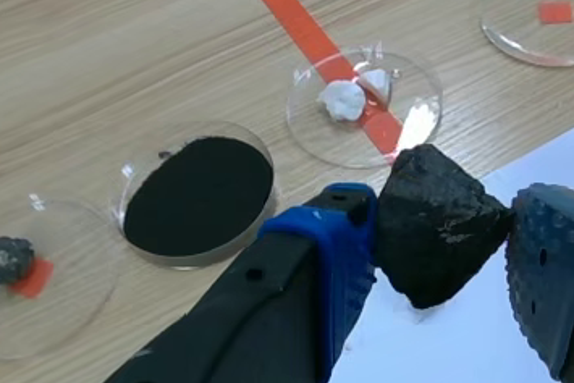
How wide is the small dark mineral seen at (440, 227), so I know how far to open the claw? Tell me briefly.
roughly 2.6 cm

